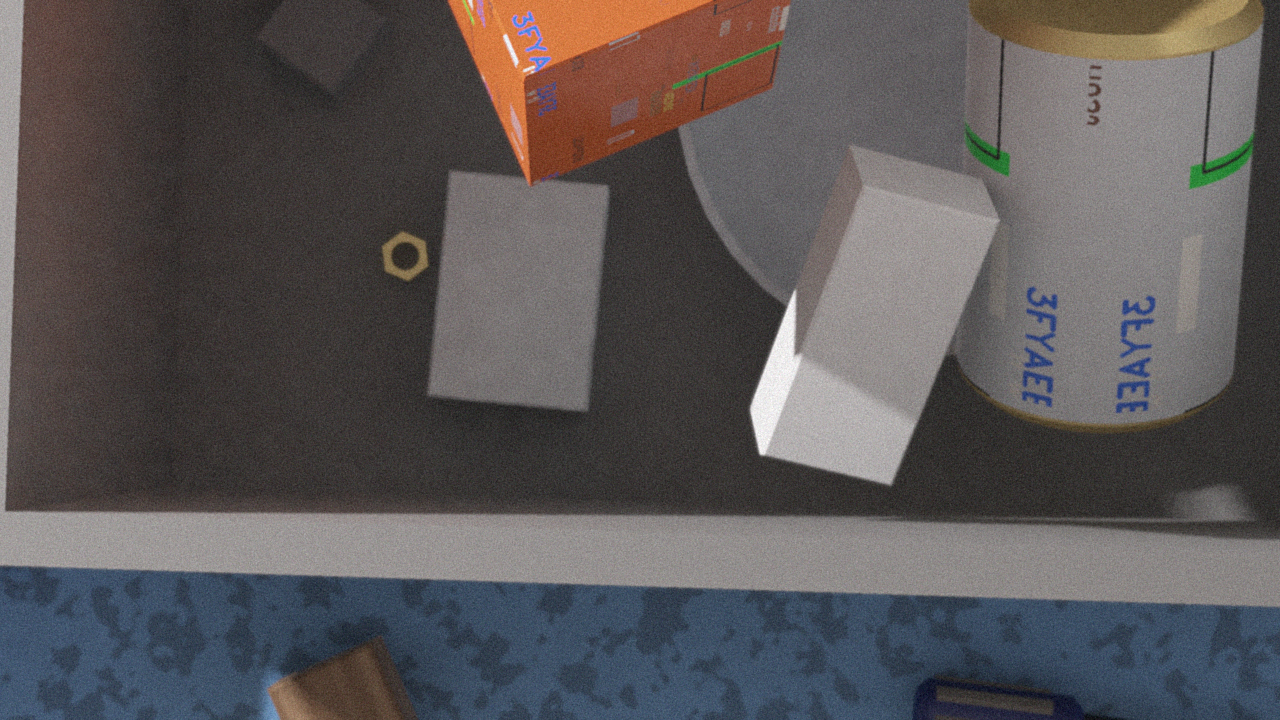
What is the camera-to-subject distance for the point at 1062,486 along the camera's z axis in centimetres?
82.5

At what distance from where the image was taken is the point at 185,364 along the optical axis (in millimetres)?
826

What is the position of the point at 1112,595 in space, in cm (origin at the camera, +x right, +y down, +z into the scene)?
(10.5, 5.2, 60.8)

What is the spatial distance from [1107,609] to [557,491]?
0.17 metres

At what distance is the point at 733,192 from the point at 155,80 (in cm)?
16.9

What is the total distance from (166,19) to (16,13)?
0.593 ft

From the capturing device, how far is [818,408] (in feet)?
2.30

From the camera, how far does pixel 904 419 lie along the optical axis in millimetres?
705

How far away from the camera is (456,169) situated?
0.83 meters

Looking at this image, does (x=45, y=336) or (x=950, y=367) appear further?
(x=950, y=367)

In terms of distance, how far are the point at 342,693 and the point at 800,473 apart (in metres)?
0.15

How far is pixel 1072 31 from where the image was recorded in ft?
2.19

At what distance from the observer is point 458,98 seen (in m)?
0.83

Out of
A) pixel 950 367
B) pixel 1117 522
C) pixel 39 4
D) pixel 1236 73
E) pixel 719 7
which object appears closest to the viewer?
pixel 719 7

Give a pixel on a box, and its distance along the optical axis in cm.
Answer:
[518, 291], 79.0 cm

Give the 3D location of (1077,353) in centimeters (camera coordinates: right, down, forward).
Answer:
(11.2, -0.2, 70.1)

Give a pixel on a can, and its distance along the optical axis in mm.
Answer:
(1109,205), 681 mm

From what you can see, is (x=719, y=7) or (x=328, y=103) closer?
(x=719, y=7)

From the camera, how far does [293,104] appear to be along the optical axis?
827mm
